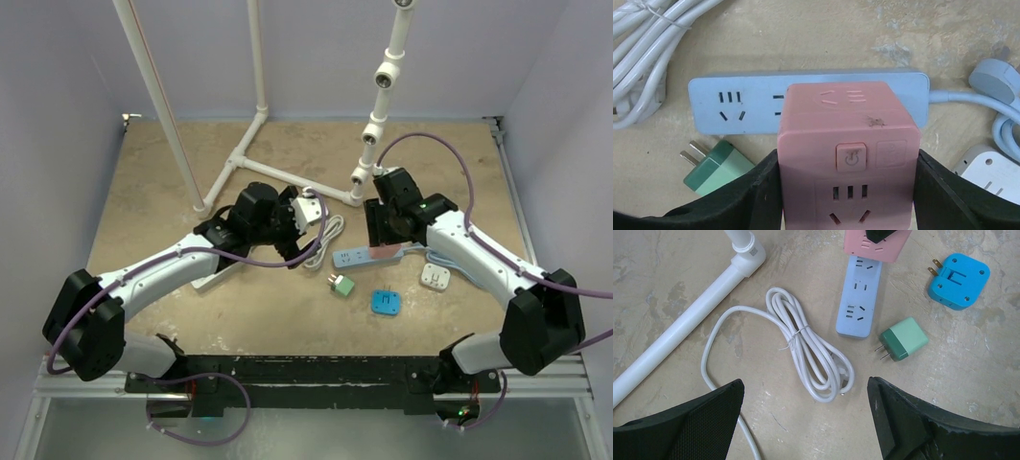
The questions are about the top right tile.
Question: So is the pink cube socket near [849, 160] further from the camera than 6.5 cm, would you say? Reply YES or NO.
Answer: YES

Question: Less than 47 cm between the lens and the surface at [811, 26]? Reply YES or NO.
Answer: YES

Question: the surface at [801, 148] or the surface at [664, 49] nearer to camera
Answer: The surface at [801, 148]

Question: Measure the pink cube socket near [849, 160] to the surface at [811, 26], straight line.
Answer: 14.1 cm

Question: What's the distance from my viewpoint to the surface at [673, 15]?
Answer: 21.1 cm

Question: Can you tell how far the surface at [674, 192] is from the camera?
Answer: 29.0 cm

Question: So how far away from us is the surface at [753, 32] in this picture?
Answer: 23.7 cm

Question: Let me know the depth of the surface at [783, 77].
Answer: 21.7 cm

